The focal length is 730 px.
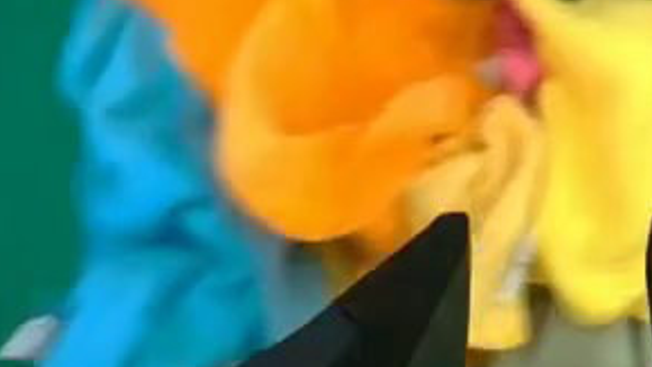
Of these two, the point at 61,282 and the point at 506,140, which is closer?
the point at 506,140

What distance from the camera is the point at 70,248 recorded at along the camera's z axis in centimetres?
41.8

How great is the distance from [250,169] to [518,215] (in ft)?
0.36

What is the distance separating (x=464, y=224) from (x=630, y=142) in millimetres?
220

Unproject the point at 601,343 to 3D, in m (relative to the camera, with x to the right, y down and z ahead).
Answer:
(0.122, 0.071, 0.312)

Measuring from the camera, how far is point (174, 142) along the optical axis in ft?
1.20

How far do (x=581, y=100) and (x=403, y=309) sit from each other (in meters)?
0.26

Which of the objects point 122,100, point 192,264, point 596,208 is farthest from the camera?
point 122,100

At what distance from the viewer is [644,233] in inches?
11.57

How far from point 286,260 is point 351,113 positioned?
0.235ft

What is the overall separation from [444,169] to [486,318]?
6.5cm

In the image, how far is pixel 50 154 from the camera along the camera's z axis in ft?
1.49

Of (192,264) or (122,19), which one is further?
(122,19)

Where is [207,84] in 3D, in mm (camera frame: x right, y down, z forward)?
(-50, -44, 335)

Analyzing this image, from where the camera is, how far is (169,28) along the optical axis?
340mm

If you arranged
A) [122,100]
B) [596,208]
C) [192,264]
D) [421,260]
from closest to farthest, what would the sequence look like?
[421,260]
[596,208]
[192,264]
[122,100]

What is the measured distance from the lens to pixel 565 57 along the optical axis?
31.2 cm

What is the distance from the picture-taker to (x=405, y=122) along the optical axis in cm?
30.1

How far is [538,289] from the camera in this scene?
13.03 inches

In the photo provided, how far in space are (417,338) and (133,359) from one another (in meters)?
0.26

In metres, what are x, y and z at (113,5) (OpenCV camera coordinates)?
(-0.116, -0.100, 0.431)

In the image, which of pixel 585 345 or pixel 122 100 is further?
pixel 122 100

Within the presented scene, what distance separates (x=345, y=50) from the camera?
345 mm
